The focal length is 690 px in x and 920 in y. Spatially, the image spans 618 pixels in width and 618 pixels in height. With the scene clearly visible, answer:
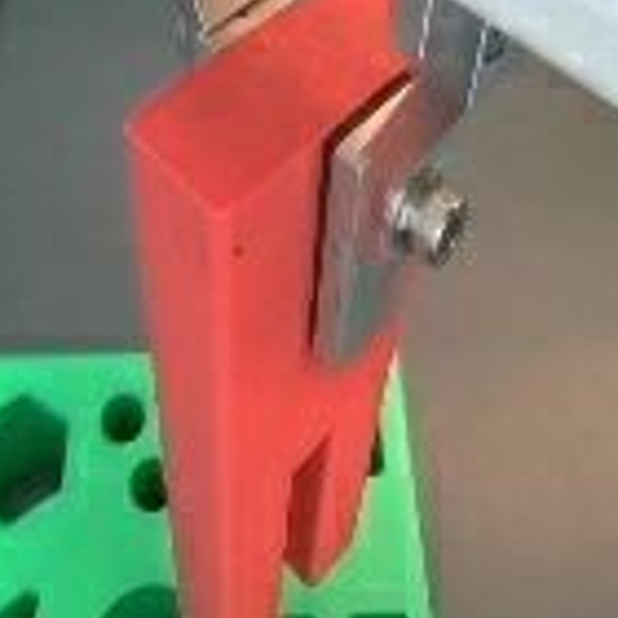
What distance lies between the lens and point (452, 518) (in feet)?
1.210

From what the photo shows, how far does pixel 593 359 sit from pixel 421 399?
0.354 feet

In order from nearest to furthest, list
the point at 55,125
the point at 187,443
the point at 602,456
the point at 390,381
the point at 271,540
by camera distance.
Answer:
the point at 187,443 → the point at 271,540 → the point at 390,381 → the point at 602,456 → the point at 55,125

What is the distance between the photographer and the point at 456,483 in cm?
37.9

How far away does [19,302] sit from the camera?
0.419 meters

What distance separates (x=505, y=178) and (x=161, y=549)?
1.044 feet

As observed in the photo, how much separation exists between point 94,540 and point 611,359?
12.18 inches

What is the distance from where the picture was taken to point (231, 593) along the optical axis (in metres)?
0.175

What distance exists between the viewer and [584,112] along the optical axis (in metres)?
0.534

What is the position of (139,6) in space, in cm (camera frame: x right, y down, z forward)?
(-13.8, -18.2, 57.0)

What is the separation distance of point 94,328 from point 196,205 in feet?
1.071

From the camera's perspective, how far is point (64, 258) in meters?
0.439

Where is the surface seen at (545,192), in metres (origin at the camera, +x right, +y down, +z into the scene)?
(0.159, -0.058, 0.492)

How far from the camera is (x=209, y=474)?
15.0 cm

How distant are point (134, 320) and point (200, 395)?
0.294 m

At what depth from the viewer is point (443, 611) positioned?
343 millimetres

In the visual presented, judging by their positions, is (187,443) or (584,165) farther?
(584,165)

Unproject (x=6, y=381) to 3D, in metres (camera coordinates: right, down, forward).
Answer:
(-0.150, 0.027, 0.331)

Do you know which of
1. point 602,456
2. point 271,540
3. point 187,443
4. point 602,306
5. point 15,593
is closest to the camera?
point 187,443

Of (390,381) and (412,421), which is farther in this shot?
(412,421)

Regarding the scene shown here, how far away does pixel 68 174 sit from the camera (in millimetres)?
475

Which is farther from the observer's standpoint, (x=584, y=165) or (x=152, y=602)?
(x=584, y=165)

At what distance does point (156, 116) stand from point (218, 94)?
1.1 centimetres
